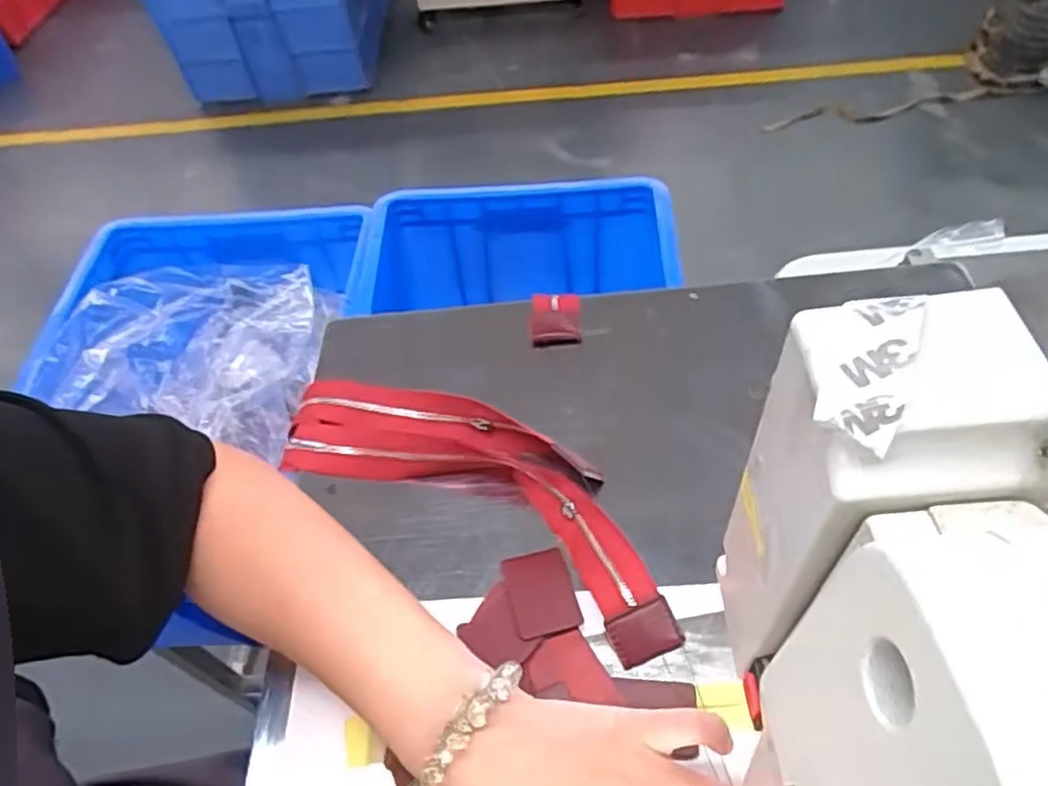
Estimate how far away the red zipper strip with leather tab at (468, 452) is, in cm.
41.5
